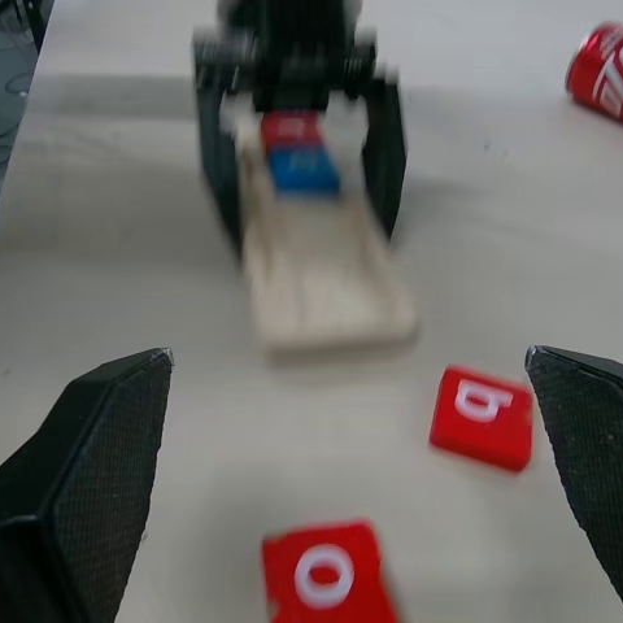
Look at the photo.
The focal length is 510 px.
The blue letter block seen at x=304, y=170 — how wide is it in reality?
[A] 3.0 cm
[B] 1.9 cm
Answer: A
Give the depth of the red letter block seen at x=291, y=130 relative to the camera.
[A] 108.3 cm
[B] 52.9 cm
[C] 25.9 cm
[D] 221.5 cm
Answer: C
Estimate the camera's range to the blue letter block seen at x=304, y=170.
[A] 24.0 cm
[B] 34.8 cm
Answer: A
